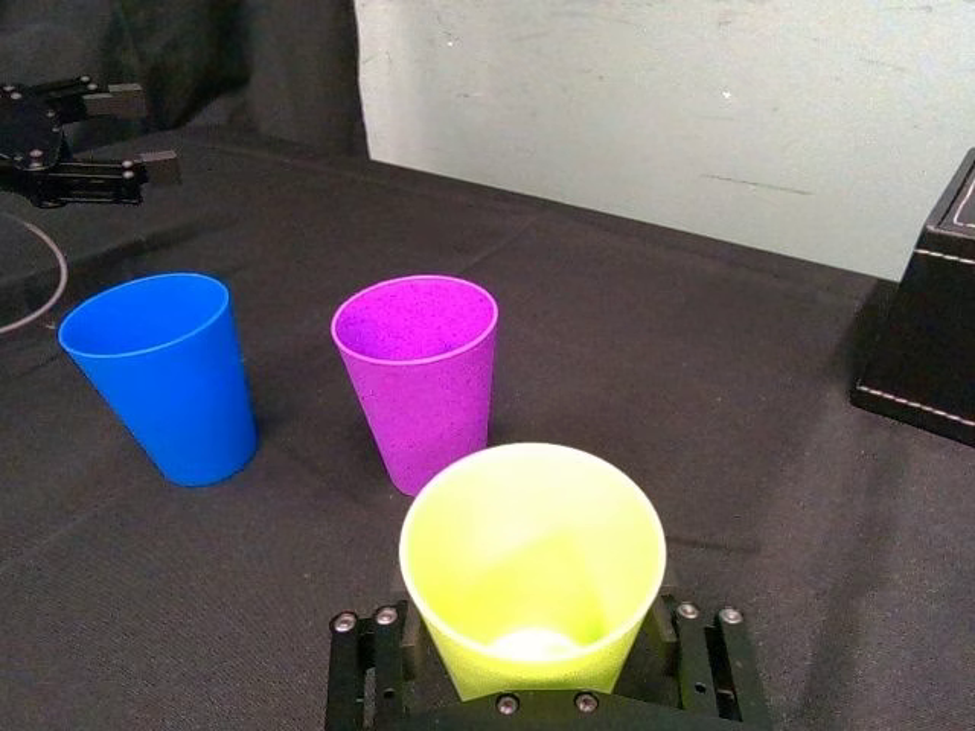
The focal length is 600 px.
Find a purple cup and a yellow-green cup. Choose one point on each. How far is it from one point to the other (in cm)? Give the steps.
Purple cup: pixel (415, 379), depth ≈ 21.0 cm
Yellow-green cup: pixel (532, 568), depth ≈ 18.0 cm
Offset across the image ≈ 6.9 cm
Depth offset = 21.0 − 18.0 = 3.0 cm
Straight-line distance = √(offset across the image² + depth offset²) = √(6.9² + 3.0²) = 7.5 cm
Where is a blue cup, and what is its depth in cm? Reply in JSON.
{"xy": [162, 376], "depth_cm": 22.7}
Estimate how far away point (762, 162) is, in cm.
65.3
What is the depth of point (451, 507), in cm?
16.7
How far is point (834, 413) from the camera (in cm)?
29.7
